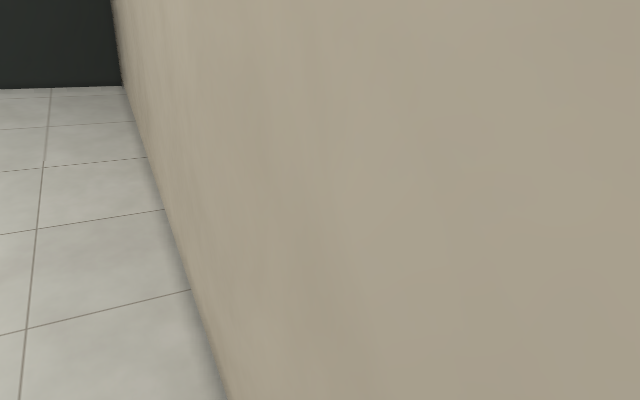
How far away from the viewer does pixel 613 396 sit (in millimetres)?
121

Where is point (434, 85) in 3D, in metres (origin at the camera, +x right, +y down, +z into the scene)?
(0.046, -0.046, 0.166)

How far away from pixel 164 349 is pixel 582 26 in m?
0.87

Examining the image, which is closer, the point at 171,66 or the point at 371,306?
the point at 371,306

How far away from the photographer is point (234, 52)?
15.45 inches

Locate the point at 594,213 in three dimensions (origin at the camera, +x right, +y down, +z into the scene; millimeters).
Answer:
(79, 4, 118)

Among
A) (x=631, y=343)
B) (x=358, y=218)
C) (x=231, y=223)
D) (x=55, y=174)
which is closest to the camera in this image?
(x=631, y=343)

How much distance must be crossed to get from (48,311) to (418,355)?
91.4 cm

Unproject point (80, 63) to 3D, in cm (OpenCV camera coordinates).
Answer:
(-115.5, -65.8, 198.6)

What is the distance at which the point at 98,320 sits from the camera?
33.67 inches

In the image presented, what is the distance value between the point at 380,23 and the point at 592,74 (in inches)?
4.03

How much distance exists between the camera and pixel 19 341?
0.79 meters

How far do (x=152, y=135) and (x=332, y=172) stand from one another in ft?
3.58

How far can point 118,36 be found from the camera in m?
1.91

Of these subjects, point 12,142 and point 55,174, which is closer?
point 55,174

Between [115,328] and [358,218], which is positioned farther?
[115,328]

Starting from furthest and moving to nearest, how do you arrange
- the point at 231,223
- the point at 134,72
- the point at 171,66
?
the point at 134,72
the point at 171,66
the point at 231,223

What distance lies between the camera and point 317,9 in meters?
0.24

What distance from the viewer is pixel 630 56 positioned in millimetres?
104

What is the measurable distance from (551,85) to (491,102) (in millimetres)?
22

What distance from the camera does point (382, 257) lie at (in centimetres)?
21.9

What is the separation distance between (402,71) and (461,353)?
0.12 m

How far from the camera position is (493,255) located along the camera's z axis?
0.15m
